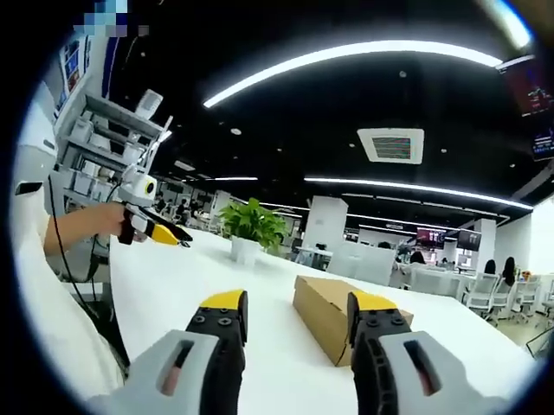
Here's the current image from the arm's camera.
What's the distance to the point at x=198, y=87 from the camera position, in cm? -> 203
Depth-wise, which is further back, the point at x=435, y=216 or the point at x=278, y=65? -> point at x=435, y=216
For this image, determine the depth of the point at x=309, y=258. In cm, please. -> 430
the point at x=312, y=277 or the point at x=266, y=111 nearer to camera -> point at x=312, y=277
How far from the point at x=278, y=65 is the point at x=312, y=277, in cm? -> 197
camera to the point at x=319, y=299 distance pls
In cm, please. -> 33
